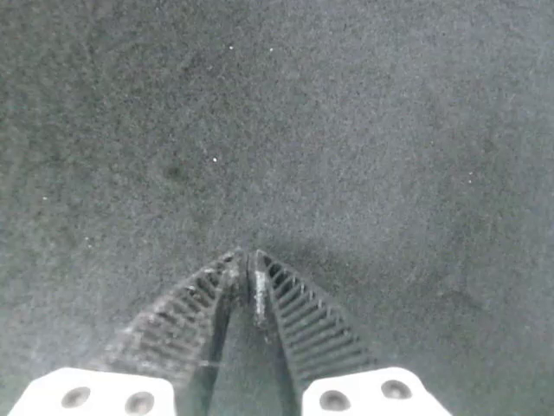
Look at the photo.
Query: Need to know if the point at (508, 70) is further from the camera than the point at (117, 271).
Result: yes
Query: Camera distance of the point at (138, 45)?
Result: 13.5cm, roughly.
Query: How far away does the point at (335, 152) sit from the point where this was shot?
Result: 14.3cm or so.
